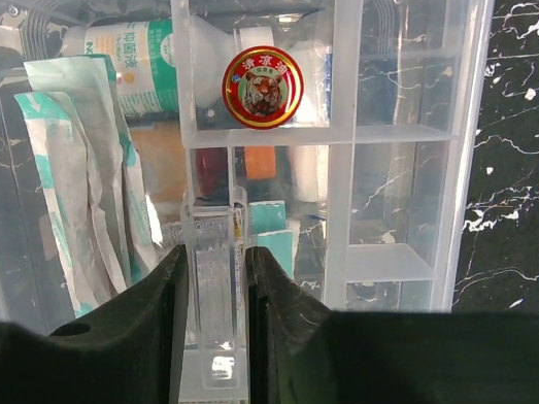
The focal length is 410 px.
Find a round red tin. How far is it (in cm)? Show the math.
Location: (263, 87)
Edges: (262, 45), (262, 129)
Apparent span = 129 - 45 = 84 px
Real span: about 2.5 cm
Distance from the camera = focal length * real span / apparent span = 410 * 2.5 / 84 = 12.2 cm
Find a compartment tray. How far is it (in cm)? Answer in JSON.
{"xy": [344, 136], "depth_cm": 13.0}
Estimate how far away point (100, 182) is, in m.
0.132
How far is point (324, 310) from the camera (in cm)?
8.4
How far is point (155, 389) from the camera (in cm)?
7.6
